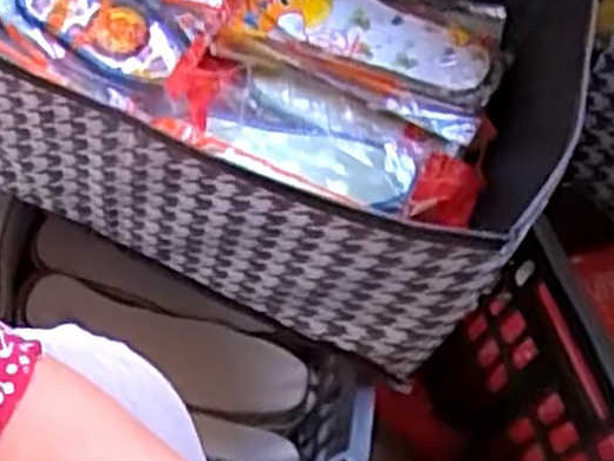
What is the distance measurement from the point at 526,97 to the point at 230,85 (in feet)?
0.656

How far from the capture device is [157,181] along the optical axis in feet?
1.682

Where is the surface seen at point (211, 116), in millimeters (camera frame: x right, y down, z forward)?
(-71, -85, 687)

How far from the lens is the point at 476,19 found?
73.2 centimetres

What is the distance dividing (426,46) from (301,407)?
28.3cm

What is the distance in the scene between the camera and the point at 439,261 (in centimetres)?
49.0

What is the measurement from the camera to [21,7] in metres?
0.689

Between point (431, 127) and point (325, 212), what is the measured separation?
24.6 centimetres

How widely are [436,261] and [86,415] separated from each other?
0.787ft

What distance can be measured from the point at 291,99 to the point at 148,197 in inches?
8.16

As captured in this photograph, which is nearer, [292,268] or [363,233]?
[363,233]

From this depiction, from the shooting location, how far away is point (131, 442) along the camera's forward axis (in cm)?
29.5

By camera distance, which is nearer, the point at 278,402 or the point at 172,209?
the point at 172,209

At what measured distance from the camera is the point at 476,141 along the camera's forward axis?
0.697m

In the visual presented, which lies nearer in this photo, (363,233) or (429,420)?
(363,233)

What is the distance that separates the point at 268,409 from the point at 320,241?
10.12 inches

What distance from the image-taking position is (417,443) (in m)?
0.880

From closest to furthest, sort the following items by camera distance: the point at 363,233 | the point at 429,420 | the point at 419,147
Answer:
the point at 363,233 < the point at 419,147 < the point at 429,420

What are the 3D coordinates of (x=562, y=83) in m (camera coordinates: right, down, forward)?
(0.147, -0.089, 0.596)

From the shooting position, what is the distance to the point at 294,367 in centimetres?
72.5

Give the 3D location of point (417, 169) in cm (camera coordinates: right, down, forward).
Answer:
(7.3, -4.4, 67.9)

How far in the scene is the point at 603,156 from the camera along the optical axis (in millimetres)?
725

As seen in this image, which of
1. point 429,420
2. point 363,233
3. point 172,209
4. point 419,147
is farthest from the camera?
point 429,420
